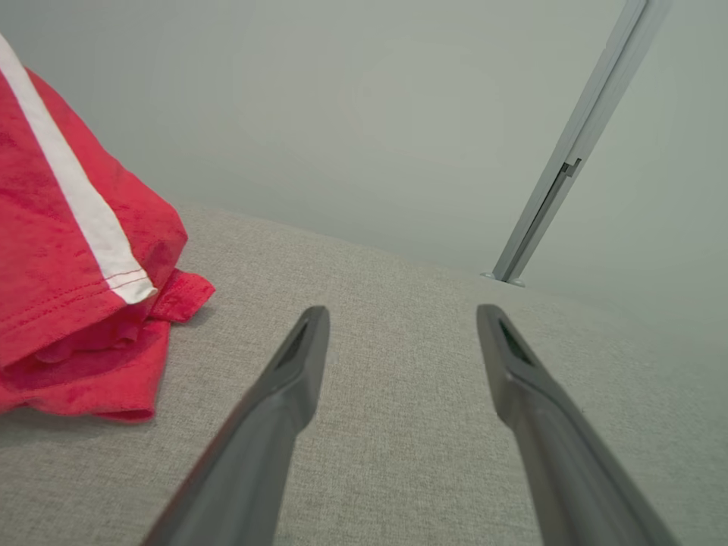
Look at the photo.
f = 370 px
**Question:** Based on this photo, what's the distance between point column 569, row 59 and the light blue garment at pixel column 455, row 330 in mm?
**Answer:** I can't find the light blue garment in this picture.

